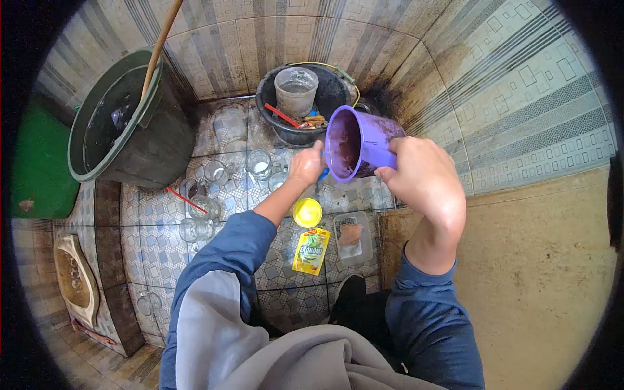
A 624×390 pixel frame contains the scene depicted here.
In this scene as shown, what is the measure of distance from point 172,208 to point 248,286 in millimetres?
570

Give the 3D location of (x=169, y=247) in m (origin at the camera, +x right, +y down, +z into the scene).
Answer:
(-0.563, 0.177, 0.595)

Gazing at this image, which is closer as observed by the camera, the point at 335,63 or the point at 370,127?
the point at 370,127

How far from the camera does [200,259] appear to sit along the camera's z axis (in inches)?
9.65

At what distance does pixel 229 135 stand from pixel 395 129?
1.998 ft

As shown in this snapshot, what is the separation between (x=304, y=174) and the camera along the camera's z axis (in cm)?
43.1

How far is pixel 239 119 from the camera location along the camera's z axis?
69.2 centimetres

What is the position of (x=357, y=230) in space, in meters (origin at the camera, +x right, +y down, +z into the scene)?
(0.134, 0.100, 0.666)

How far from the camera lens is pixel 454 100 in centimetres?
38.4

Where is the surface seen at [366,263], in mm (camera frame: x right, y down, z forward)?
(187, 236, 716)

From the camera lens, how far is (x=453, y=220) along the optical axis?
15.1 cm

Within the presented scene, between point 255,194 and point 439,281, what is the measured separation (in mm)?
606

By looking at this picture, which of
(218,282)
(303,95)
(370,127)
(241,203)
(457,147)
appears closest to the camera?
(218,282)

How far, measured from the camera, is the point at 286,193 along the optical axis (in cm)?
39.8

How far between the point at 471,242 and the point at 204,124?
3.014ft

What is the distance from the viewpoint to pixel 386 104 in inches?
28.78

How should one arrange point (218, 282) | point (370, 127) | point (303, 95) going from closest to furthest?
point (218, 282), point (370, 127), point (303, 95)

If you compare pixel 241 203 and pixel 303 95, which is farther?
pixel 241 203

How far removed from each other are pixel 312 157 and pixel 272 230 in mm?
195

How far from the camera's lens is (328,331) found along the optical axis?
5.81 inches

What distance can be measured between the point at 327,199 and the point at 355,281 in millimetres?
315

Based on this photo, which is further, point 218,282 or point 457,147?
point 457,147

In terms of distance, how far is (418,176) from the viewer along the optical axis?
16.6 cm
